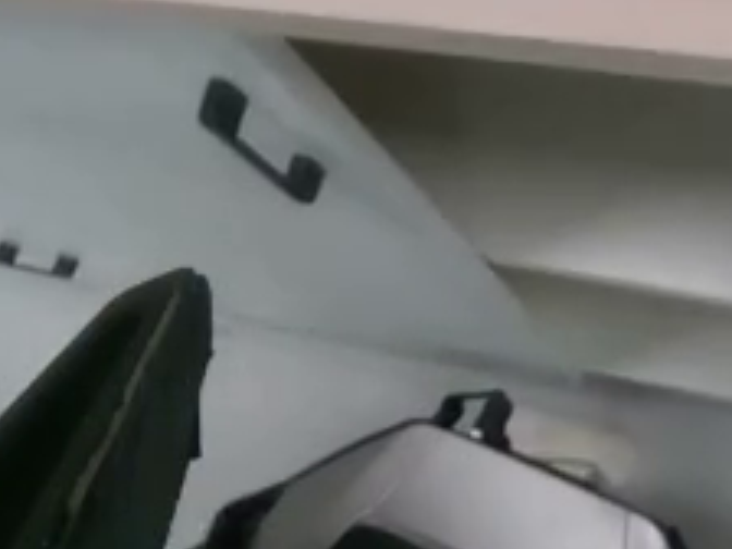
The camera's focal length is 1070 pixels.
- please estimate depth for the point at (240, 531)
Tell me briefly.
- The point at (240, 531) appears at a camera distance of 109.1 centimeters.
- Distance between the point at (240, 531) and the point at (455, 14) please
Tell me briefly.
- The distance of the point at (240, 531) from the point at (455, 14) is about 81.5 centimeters.
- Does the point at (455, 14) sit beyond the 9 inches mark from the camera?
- Yes
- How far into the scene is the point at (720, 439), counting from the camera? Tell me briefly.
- From the viewpoint of this photo, the point at (720, 439) is 100.6 centimeters away.
